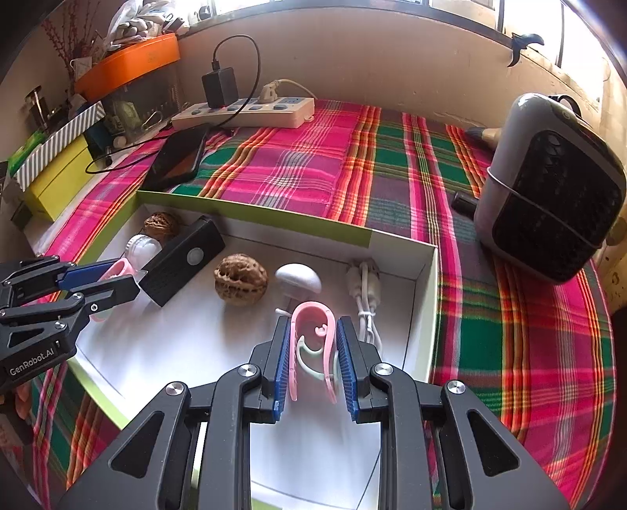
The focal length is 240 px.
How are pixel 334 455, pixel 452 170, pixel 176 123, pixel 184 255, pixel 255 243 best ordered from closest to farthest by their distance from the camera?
1. pixel 334 455
2. pixel 184 255
3. pixel 255 243
4. pixel 452 170
5. pixel 176 123

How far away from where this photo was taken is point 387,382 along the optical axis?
0.068 meters

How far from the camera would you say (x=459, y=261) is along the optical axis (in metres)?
0.156

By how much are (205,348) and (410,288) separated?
13.1 centimetres

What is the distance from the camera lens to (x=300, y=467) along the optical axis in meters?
0.088

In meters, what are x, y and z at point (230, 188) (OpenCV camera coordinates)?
(-0.077, -0.070, 0.211)

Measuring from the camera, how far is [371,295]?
0.129 meters

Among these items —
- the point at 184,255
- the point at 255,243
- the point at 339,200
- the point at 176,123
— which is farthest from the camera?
the point at 176,123

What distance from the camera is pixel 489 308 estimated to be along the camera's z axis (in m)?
0.132

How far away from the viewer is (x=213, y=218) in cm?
16.4

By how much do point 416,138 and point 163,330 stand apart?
0.354 m

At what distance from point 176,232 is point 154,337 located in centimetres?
8.5

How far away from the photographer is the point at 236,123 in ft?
1.002

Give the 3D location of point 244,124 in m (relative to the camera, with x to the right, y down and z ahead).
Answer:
(-0.099, -0.204, 0.304)

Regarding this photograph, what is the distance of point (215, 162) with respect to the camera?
0.246 m

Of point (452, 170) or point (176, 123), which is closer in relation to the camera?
point (452, 170)

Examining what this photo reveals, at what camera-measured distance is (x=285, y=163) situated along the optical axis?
0.231 metres

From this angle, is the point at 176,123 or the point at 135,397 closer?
the point at 135,397

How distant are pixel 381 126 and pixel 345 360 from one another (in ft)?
1.073

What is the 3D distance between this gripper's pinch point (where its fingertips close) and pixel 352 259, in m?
0.050

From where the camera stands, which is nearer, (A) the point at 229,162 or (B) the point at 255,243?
(B) the point at 255,243

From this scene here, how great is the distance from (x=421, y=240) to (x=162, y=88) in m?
0.602

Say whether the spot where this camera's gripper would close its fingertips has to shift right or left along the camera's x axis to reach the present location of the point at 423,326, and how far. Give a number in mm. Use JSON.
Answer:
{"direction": "right", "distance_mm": 53}

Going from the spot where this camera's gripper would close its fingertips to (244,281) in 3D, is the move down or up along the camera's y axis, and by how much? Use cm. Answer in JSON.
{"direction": "up", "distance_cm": 2.7}

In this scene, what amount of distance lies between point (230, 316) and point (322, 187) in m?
0.134

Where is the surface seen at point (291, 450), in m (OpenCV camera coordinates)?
(-0.010, 0.094, 0.094)

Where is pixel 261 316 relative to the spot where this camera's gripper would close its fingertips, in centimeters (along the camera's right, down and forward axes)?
(-3.1, -0.5, 0.8)
